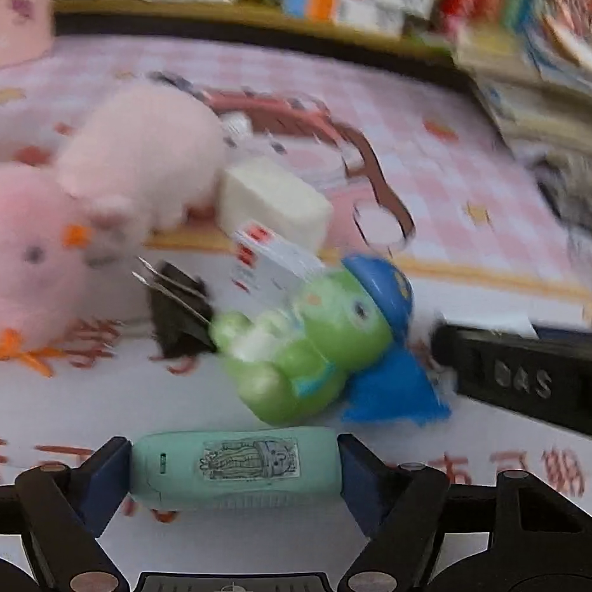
Input: In image terms, which way, left or right, should the gripper shift to go from the black binder clip over to the pink chick plush at (11,254)?
Output: left
Input: Turned a quarter turn clockwise, would the blue cap at (388,291) sit above the white block at (275,199) in the picture?
Output: no
Input: Suppose the black binder clip gets nudged to the left in the picture; would it end up more centred?
Output: no
Input: If the pink chick plush at (11,254) and the white block at (275,199) swapped places, on which side of the pink chick plush at (11,254) would the white block at (275,199) then be in the image, right or left?
Output: left
Input: Would turning the camera left swing it away from or toward the blue cap at (388,291)?
Output: away from
